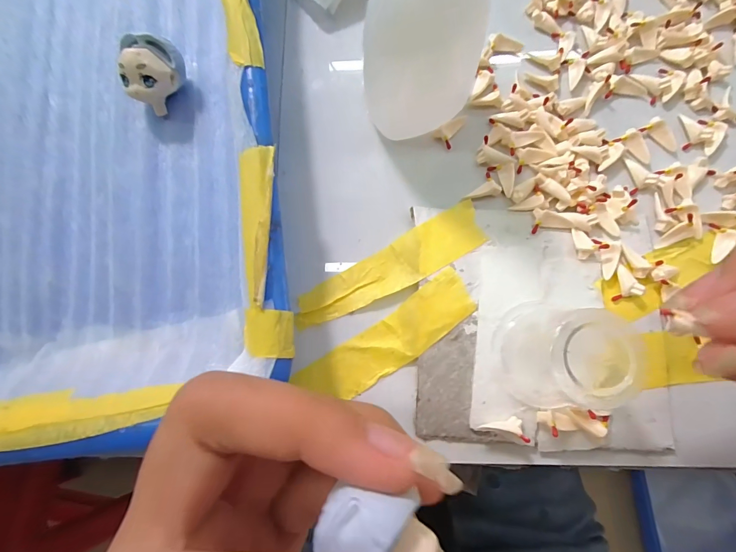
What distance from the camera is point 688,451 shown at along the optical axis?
125mm

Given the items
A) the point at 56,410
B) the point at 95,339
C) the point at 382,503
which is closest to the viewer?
the point at 382,503

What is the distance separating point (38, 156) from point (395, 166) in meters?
0.157

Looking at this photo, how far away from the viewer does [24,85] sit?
0.518 feet

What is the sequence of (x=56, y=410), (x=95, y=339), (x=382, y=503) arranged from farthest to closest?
(x=95, y=339), (x=56, y=410), (x=382, y=503)

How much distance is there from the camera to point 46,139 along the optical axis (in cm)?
15.8

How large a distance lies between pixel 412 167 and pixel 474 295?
62 millimetres

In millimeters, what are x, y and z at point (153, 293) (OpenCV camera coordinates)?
(-87, 7, 143)

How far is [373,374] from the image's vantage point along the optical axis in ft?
0.453

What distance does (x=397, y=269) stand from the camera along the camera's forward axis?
0.143 metres

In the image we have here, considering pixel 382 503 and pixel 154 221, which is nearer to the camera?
pixel 382 503

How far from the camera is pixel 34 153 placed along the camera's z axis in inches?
6.11

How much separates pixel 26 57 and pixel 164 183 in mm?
91

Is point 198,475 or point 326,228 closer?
point 198,475

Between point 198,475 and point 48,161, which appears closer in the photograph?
point 198,475

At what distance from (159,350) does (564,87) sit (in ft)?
0.669

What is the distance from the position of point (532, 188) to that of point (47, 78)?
22.4 cm

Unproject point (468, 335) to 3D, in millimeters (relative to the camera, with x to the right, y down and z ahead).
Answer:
(39, 23, 135)

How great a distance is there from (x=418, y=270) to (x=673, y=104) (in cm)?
13.6

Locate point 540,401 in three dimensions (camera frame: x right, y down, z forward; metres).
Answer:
(0.063, 0.046, 0.128)

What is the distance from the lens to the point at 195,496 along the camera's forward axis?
7.4 centimetres

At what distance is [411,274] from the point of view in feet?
0.462

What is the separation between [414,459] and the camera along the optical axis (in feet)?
0.222
